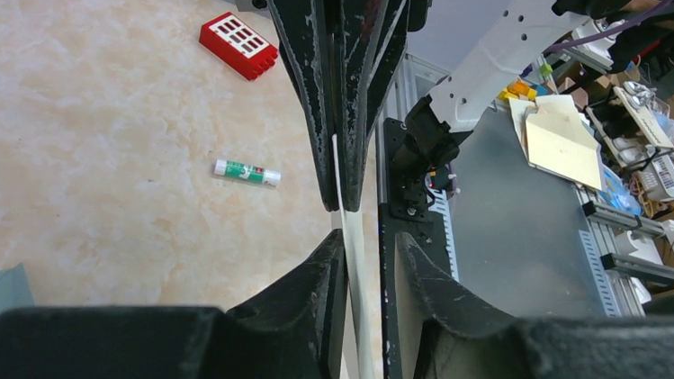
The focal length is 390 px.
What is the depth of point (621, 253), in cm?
82.8
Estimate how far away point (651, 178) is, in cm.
276.3
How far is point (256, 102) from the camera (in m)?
0.584
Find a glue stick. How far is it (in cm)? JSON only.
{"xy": [231, 169], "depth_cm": 49.0}
